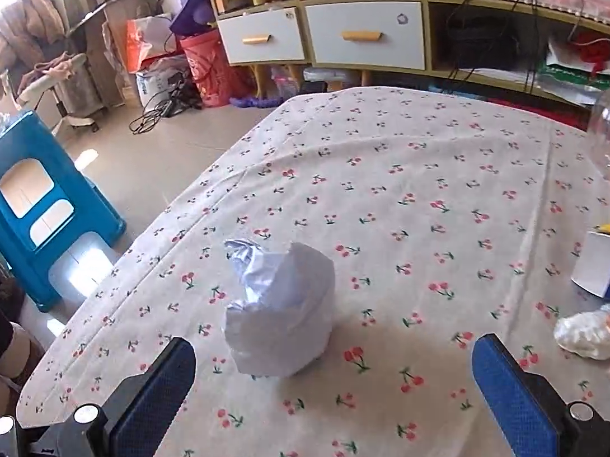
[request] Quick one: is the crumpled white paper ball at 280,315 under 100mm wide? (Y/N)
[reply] Y
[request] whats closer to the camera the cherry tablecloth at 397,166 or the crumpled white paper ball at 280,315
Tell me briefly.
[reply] It's the crumpled white paper ball.
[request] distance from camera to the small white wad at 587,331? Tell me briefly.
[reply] Roughly 162mm from the viewpoint.
